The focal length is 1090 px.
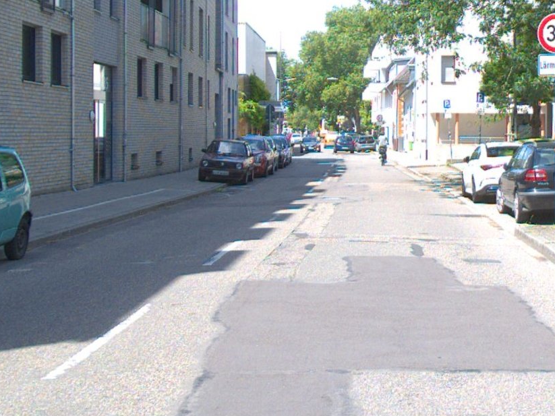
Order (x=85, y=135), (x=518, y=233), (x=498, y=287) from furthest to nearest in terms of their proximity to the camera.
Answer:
1. (x=85, y=135)
2. (x=518, y=233)
3. (x=498, y=287)

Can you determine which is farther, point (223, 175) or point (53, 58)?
point (223, 175)

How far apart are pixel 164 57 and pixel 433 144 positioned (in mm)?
27870

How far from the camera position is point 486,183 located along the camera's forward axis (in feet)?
84.0

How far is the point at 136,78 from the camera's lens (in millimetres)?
35105

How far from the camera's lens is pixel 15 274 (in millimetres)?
13261

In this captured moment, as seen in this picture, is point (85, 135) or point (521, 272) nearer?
point (521, 272)

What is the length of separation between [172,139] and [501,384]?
3504cm

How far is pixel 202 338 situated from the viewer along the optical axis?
871 centimetres

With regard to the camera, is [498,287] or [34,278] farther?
[34,278]

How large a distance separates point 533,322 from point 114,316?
3.62 m

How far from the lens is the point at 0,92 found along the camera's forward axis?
76.2 ft

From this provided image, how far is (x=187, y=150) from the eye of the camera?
44.4m

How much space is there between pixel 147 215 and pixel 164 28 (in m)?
17.7

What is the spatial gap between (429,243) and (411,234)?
1603 millimetres

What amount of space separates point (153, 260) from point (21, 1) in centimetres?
1200

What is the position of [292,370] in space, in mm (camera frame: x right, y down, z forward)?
(105, 1042, 7475)

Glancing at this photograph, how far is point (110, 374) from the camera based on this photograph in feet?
24.9

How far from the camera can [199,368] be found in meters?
7.54

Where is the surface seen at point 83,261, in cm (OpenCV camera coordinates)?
(-244, 64, 1437)

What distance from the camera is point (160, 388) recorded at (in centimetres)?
701

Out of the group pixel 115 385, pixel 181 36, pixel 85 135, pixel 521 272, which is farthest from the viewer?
pixel 181 36

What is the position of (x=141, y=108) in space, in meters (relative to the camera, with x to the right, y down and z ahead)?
(-4.34, -3.10, 36.05)
